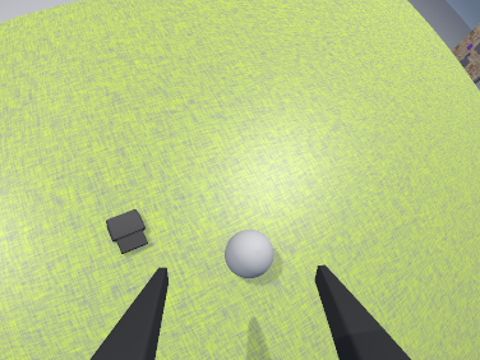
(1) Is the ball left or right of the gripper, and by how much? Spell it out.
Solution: twelve millimetres to the right
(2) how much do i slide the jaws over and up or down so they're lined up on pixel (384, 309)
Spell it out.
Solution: one hundred sixty-five millimetres to the right; one hundred forty-four millimetres down
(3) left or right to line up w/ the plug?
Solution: left
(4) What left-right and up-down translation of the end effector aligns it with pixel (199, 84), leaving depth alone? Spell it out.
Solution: thirty-two millimetres to the left; fifty-two millimetres up
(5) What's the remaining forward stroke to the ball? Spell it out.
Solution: eighty-three millimetres
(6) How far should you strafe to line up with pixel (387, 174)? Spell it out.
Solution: one hundred ninety-nine millimetres to the right
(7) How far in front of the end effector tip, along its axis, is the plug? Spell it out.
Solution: ninety-nine millimetres
